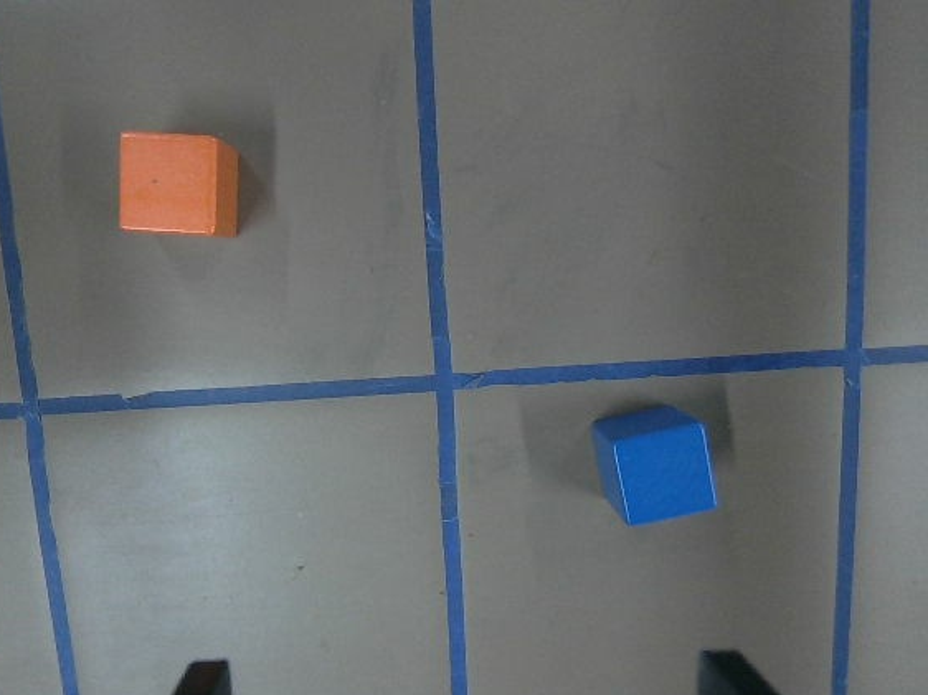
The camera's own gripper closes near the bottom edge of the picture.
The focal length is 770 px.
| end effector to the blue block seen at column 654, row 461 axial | 24.4 centimeters |
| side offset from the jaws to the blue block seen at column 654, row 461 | right 11.9 centimeters |
